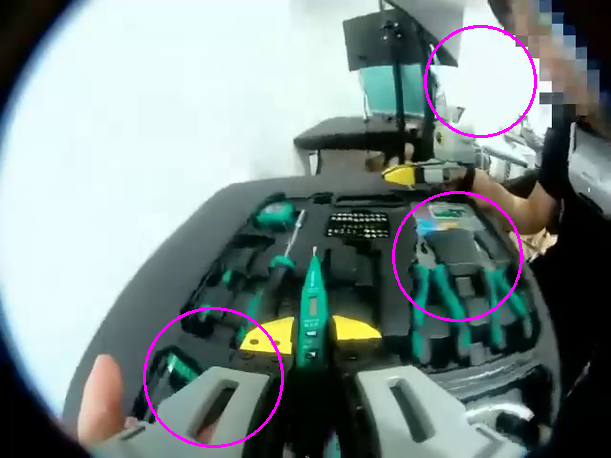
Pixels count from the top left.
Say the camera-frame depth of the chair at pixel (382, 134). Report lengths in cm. 89.8 centimetres
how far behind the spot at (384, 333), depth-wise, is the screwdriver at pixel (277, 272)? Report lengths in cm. 7.6 centimetres
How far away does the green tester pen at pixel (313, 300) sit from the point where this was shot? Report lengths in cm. 12.5 centimetres
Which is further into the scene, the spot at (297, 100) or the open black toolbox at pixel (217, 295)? The spot at (297, 100)
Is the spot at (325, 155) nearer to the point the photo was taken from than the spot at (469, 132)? No
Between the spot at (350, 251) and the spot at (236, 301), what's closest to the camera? The spot at (236, 301)
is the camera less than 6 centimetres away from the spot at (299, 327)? No
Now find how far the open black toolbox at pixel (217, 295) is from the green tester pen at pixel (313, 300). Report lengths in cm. 13.2 centimetres
